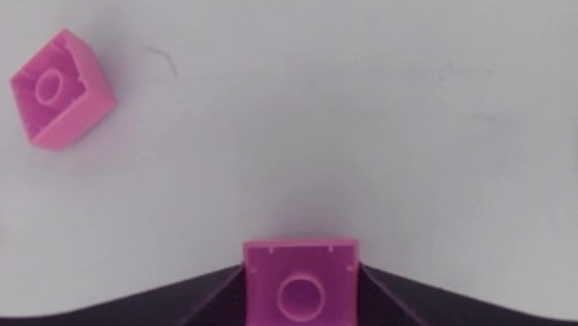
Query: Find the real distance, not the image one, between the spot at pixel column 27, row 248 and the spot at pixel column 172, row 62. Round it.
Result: They're about 4 in apart.
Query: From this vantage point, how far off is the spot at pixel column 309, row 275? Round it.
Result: It's about 4 in away.
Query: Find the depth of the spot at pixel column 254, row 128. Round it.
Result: About 5 in from the camera.
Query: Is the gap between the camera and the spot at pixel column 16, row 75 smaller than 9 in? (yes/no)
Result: Yes.
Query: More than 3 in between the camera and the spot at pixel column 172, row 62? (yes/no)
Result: Yes.
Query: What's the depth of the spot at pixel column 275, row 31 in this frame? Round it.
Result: Roughly 5 in from the viewpoint.
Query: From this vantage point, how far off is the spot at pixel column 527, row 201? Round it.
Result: Its depth is about 5 in.
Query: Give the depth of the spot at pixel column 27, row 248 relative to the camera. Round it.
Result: Roughly 6 in.
